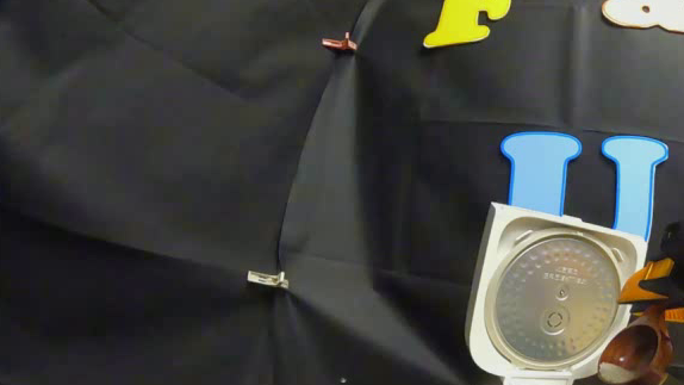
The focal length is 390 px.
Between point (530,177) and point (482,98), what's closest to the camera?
Point (530,177).
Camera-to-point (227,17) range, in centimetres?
About 71.5 cm.
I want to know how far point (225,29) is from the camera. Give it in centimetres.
About 71.9 cm.
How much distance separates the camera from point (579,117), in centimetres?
About 64.6 cm.
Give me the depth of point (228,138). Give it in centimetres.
About 75.5 cm.
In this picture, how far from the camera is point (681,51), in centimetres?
About 53.4 cm.
